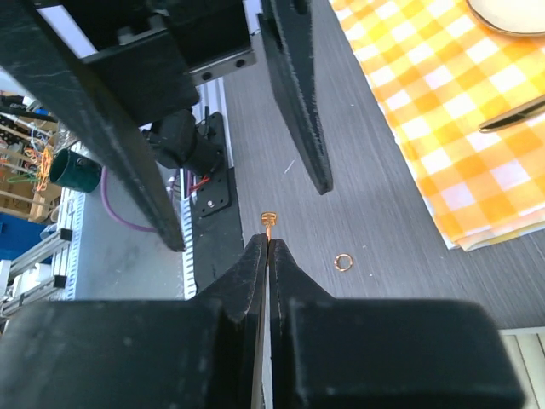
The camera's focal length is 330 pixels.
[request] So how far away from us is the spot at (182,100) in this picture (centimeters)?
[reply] 18.0 cm
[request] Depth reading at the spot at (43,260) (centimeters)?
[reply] 83.6 cm
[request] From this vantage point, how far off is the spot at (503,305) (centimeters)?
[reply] 30.8 cm
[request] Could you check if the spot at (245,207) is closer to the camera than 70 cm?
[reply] yes
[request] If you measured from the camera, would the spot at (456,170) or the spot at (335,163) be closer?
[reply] the spot at (456,170)
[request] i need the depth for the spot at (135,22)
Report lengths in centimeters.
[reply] 14.6 cm
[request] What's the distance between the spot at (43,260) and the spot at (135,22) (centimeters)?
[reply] 89.5 cm
